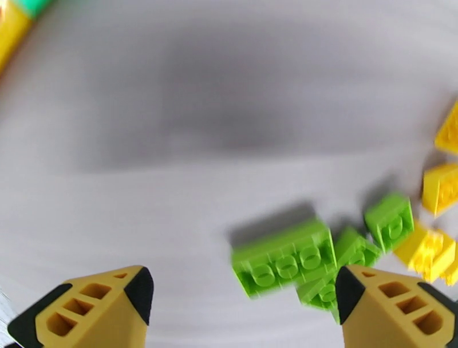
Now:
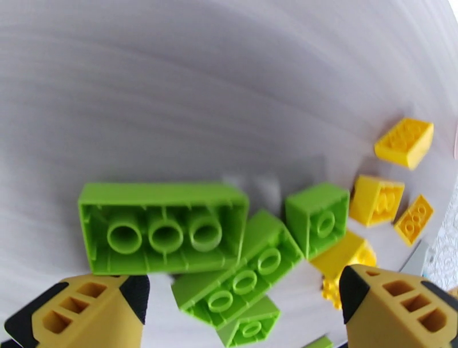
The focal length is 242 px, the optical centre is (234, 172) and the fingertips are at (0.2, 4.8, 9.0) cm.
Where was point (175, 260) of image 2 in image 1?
[297, 278]
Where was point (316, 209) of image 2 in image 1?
[383, 220]
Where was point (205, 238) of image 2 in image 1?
[311, 260]
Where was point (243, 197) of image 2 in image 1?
[327, 231]
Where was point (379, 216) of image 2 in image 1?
[445, 202]
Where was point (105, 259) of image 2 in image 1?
[256, 293]
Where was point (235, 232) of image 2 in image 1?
[328, 250]
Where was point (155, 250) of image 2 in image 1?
[284, 278]
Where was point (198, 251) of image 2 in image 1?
[309, 269]
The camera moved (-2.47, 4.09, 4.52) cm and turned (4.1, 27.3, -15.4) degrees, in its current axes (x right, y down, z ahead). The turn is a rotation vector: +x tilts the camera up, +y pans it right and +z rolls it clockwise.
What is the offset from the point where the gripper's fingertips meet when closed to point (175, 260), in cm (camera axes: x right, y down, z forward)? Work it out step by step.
Match in image 1: (297, 278)
Lens distortion: too large to triangulate
Depth by eye ≈ 8.9 cm
Right of the camera ≈ -2.3 cm
Down from the camera ≈ 3.5 cm
Offset = (right, down, depth) − fingertips = (-2.3, 3.5, 8.9) − (0.2, 4.8, 9.0) = (-2.5, -1.3, -0.1) cm
Between the fingers? maybe
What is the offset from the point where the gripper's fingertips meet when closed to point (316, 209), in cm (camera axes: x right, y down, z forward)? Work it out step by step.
Match in image 1: (383, 220)
Lens distortion: too large to triangulate
Depth by eye ≈ 11.4 cm
Right of the camera ≈ 4.1 cm
Down from the camera ≈ 1.8 cm
Offset = (right, down, depth) − fingertips = (4.1, 1.8, 11.4) − (0.2, 4.8, 9.0) = (3.9, -3.0, 2.4) cm
Between the fingers? no
